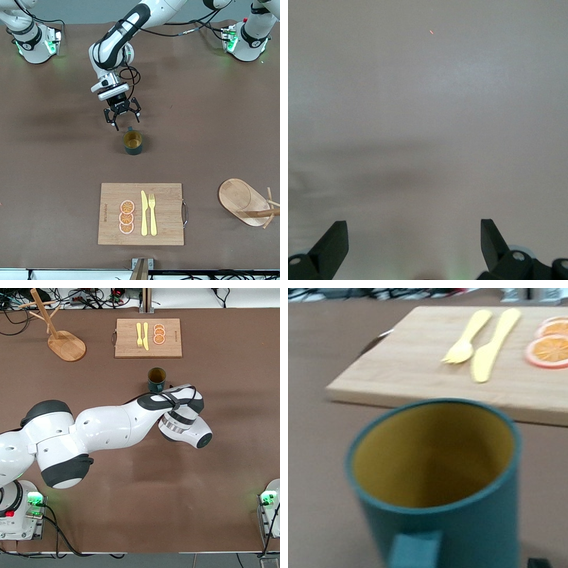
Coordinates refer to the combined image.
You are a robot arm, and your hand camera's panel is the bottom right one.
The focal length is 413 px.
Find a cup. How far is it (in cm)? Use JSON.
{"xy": [438, 518], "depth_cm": 16.1}
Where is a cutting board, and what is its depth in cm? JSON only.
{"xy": [533, 370], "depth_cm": 40.0}
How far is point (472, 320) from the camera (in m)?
0.506
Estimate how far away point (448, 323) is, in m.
0.532
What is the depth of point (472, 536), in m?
0.171
